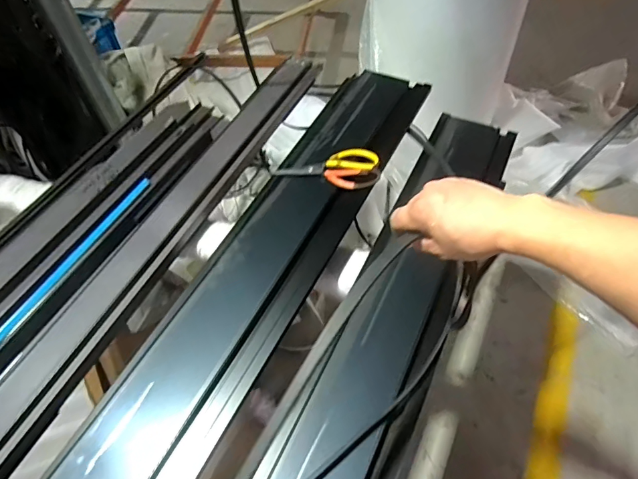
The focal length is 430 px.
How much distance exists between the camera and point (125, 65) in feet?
6.00

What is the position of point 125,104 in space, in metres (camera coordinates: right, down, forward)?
(-0.763, -0.531, 1.705)

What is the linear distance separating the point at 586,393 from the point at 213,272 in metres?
1.38

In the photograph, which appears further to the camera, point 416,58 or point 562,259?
point 416,58

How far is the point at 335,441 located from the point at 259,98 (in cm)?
77.4

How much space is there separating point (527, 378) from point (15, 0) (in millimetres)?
2009

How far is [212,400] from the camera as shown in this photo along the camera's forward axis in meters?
0.61

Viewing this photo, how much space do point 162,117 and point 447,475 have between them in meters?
1.32

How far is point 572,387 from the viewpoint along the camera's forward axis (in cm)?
147.9

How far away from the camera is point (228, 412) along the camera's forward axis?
607mm

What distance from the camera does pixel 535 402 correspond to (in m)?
1.45

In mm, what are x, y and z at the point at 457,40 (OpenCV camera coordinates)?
(451, -650, 1413)

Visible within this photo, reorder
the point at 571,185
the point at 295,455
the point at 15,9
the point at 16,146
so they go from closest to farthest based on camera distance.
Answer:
the point at 295,455 < the point at 15,9 < the point at 16,146 < the point at 571,185

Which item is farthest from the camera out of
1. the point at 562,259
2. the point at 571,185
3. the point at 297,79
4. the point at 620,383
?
the point at 571,185

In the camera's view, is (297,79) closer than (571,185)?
Yes

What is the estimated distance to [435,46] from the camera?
4.805 ft

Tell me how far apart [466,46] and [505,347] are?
1.04 m

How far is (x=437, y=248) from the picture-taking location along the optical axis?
1.500 feet

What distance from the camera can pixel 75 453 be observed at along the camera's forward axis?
0.57 meters

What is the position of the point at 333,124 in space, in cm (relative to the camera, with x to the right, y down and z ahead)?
(3.1, -24.8, 93.4)

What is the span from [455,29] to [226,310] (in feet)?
3.96

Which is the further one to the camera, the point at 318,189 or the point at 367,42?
the point at 367,42

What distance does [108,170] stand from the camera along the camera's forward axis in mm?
941
